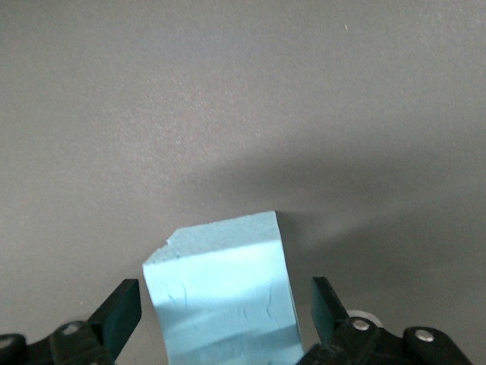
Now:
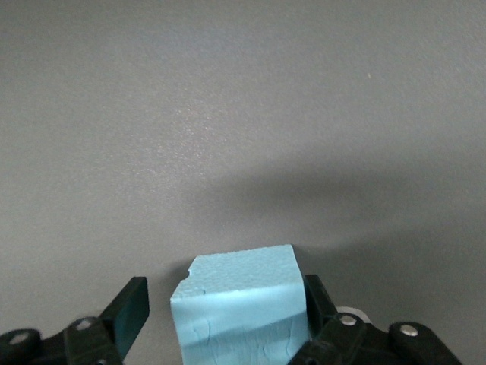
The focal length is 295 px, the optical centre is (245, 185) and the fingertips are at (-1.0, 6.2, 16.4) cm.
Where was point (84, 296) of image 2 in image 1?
[72, 298]
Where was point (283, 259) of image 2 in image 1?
[264, 223]
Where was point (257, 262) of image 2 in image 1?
[237, 228]
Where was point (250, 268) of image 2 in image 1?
[229, 233]
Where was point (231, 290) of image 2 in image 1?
[206, 252]
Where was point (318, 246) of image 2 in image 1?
[303, 211]
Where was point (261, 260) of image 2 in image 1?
[242, 226]
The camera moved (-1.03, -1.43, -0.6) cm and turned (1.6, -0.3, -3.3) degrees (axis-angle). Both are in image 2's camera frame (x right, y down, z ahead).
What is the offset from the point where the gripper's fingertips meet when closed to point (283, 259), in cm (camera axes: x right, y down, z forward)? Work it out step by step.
Same point in image 1: (264, 223)
Lens distortion: small
With the camera's turn undone = (264, 223) rotated by (-1.6, 0.3, 3.3) degrees = (263, 232)
Parallax in y = 232 - 259 = -27 px
Pixels from centre = 232 - 185 = 47 px
Depth = (focal length * move down - pixels from centre * move ahead) / parallax = (295 * (-1.43) - 47 * (-0.6)) / (-27) = (-421.85 - (-28.2)) / (-27) = -393.65 / (-27) = 14.6 cm
Right of the camera = (x - centre x) * depth / focal length = (283 - 245) * 14.6 / 295 = 1.9 cm
Down from the camera = (y - centre y) * depth / focal length = (259 - 185) * 14.6 / 295 = 3.7 cm
From the fingertips = (right, down, depth) - fingertips = (1.9, 3.7, 14.6) - (-1.0, 6.2, 16.4) = (2.9, -2.5, -1.8) cm
Would closing now pinch that exact spot? no
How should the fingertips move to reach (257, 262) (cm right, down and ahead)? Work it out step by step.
Same point in image 1: (237, 228)
Lens distortion: small
With the camera's turn undone = (237, 228) rotated by (-1.6, 0.3, 3.3) degrees = (236, 236)
Parallax in y = 236 - 262 = -26 px
Pixels from centre = 236 - 185 = 51 px
Depth = (focal length * move down - pixels from centre * move ahead) / parallax = (295 * (-1.43) - 51 * (-0.6)) / (-26) = (-421.85 - (-30.6)) / (-26) = -391.25 / (-26) = 15.0 cm
Right of the camera = (x - centre x) * depth / focal length = (257 - 245) * 15.0 / 295 = 0.6 cm
Down from the camera = (y - centre y) * depth / focal length = (262 - 185) * 15.0 / 295 = 3.9 cm
From the fingertips = (right, down, depth) - fingertips = (0.6, 3.9, 15.0) - (-1.0, 6.2, 16.4) = (1.6, -2.3, -1.4) cm
Would closing now pinch that exact spot? no
